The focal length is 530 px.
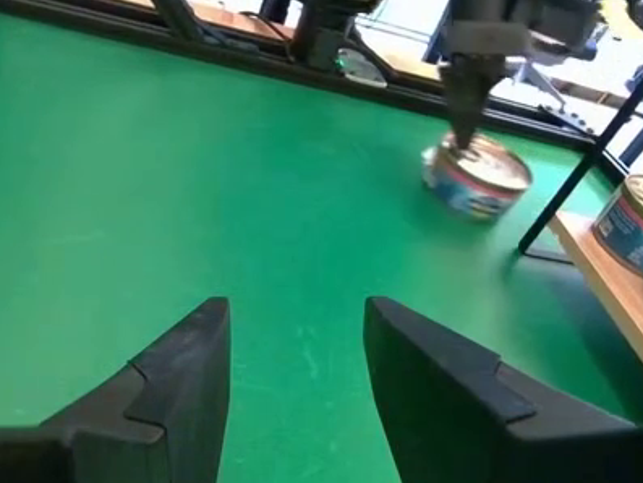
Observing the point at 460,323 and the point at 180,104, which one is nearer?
the point at 460,323

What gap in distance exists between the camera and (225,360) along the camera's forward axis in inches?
3.64

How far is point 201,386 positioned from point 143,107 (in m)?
0.42

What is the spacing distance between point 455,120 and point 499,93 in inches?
11.53

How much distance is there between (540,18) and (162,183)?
32.4 cm

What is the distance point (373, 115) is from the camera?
59.3cm

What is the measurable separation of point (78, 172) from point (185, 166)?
82 mm

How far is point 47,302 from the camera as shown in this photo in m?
0.26

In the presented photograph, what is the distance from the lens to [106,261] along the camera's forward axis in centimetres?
29.9

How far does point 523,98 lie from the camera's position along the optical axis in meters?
0.73

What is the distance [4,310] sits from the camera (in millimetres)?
250

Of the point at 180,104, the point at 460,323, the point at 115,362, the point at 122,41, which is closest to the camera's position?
the point at 115,362

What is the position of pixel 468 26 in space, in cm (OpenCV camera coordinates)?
(11.5, -17.0, 42.8)

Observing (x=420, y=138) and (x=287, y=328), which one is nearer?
(x=287, y=328)

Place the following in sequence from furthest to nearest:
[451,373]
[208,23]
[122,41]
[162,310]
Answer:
[208,23] > [122,41] > [162,310] > [451,373]

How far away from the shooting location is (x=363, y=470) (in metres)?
0.26

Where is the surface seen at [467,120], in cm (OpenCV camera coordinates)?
(12.2, -10.3, 46.5)

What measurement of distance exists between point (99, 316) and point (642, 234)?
14.36 inches

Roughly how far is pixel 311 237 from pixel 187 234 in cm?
9.3

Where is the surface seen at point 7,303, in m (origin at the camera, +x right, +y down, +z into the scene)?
(-0.162, 0.032, 0.253)

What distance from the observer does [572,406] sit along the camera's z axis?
0.220 feet

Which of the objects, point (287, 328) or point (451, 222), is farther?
point (451, 222)

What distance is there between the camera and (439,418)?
0.250ft
